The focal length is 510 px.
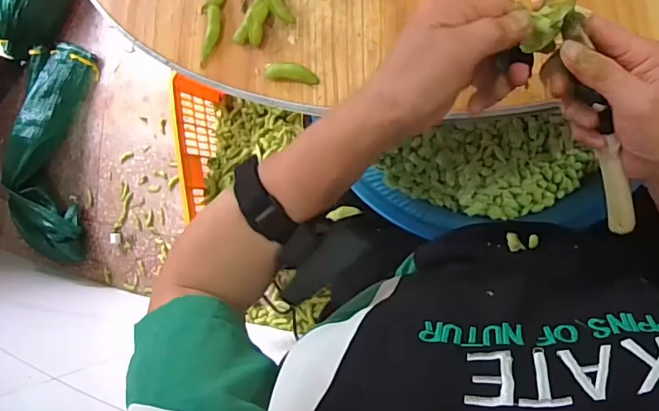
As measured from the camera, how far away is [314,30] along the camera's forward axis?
42.0 centimetres

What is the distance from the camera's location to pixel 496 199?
1.835ft

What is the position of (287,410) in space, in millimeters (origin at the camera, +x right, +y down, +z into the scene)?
(-23, 96, 226)

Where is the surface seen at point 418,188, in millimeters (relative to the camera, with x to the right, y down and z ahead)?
(101, -20, 578)

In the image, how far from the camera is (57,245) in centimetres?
138.7

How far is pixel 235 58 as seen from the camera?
0.444 metres

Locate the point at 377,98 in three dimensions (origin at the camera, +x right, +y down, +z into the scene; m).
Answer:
(0.027, -0.061, 0.287)

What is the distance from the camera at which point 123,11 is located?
19.29 inches

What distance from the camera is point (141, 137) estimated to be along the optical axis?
1.435 metres

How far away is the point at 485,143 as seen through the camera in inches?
22.54

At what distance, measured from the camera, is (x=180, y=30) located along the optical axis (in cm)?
46.2

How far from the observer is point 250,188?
1.095 ft

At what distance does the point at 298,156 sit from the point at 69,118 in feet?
4.837
